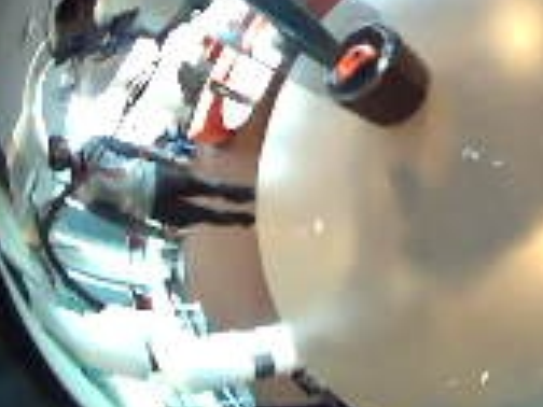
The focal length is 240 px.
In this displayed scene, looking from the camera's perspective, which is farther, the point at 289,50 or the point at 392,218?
the point at 392,218

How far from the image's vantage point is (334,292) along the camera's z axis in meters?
0.37

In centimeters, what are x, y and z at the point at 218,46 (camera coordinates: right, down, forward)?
(-106.5, -227.9, 360.7)

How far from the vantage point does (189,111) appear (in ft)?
14.16

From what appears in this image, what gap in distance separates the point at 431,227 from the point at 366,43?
0.21 metres

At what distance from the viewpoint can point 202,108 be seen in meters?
2.77

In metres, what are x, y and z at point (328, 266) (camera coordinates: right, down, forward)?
(0.078, 0.097, 0.384)

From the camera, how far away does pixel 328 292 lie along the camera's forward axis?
384 mm

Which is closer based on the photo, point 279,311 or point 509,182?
point 509,182

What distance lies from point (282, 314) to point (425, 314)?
0.996 feet

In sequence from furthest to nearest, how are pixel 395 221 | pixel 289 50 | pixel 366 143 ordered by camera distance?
pixel 366 143, pixel 395 221, pixel 289 50

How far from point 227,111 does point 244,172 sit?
84.3cm

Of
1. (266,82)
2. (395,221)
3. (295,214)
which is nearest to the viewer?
(395,221)

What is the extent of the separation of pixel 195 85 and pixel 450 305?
4567mm

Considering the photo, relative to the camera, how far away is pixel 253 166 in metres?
2.47

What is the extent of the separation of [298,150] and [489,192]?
1.152ft

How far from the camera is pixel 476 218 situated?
18.9 cm

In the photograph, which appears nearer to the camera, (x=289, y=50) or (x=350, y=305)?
(x=289, y=50)

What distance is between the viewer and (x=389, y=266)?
28.6 centimetres

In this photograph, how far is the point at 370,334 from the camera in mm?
314

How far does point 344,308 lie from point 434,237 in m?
0.18

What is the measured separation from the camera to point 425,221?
24.3 cm

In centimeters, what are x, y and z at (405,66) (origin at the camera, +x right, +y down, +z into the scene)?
(13.5, -14.8, 20.8)
